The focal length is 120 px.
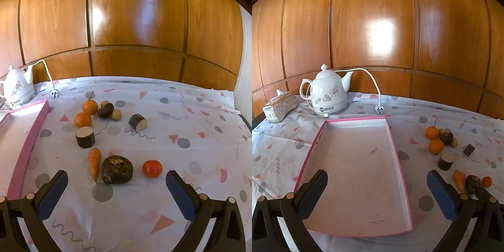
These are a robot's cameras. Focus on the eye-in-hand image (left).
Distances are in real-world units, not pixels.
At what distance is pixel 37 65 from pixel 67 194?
594 mm

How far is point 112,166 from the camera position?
0.521 feet

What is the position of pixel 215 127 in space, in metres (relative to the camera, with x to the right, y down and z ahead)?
(0.267, -0.002, 0.284)

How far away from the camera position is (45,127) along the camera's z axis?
24.5 cm

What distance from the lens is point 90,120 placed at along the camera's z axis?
0.814 ft

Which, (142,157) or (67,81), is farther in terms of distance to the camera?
(67,81)

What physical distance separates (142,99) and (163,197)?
0.283m

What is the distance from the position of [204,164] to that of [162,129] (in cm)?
12.4

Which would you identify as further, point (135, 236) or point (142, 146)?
point (142, 146)

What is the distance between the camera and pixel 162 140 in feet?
0.781

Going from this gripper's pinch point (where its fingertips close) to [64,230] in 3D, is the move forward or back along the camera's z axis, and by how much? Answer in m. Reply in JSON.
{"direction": "back", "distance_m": 0.032}

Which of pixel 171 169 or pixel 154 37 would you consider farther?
pixel 154 37

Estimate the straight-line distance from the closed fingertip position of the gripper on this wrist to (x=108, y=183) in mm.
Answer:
53

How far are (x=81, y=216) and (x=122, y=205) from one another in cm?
5.8

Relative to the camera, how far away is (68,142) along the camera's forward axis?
0.217 metres

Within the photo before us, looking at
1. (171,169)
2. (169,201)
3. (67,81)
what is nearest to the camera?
(169,201)

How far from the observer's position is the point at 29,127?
243 mm

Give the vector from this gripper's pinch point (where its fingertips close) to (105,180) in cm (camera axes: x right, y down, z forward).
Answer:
(-1.8, 3.0, 2.7)

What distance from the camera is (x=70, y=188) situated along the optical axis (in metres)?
0.145

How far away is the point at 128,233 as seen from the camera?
0.334ft

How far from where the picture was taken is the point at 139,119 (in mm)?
246

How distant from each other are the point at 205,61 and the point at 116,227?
64.1cm

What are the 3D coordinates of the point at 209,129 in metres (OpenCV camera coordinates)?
(0.238, 0.004, 0.276)

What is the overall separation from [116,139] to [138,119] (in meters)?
0.063

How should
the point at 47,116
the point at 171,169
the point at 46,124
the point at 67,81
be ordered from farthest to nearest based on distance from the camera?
the point at 67,81 → the point at 47,116 → the point at 46,124 → the point at 171,169

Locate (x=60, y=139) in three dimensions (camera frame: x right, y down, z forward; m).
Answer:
(-0.136, 0.027, 0.221)

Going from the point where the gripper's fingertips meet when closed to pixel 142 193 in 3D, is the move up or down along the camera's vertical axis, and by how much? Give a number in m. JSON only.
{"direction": "down", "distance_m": 0.049}
